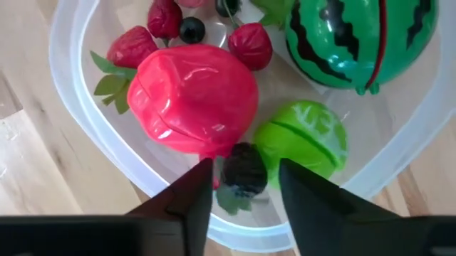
[request] If a loop walks image rows from top to bottom, which of the tupperware or the dark berry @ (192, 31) does it hit last?
[reply] the tupperware
[request] If the tupperware is towed to the left on screen, is it being pulled toward the dark berry?
[reply] yes
[request] Would cropping away the left half of the photo leave the tupperware in it?
[reply] yes
